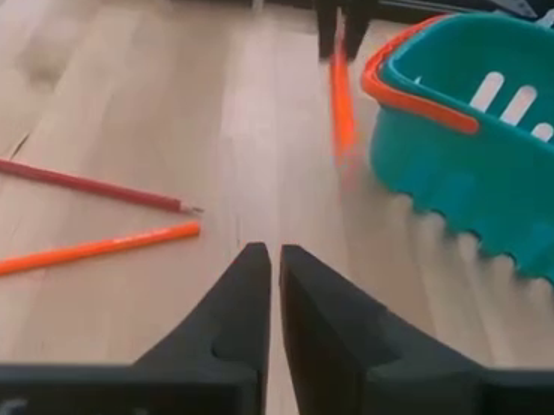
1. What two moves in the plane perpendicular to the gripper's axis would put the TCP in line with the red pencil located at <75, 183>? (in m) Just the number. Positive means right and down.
(-0.111, 0.053)
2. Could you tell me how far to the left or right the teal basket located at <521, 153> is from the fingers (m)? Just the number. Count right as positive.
0.155
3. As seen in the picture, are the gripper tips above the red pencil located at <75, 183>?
no
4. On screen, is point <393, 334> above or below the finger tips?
below
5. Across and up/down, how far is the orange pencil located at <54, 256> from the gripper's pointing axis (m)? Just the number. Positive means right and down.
(-0.111, 0.080)
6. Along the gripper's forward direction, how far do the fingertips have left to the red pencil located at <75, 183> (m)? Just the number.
0.221
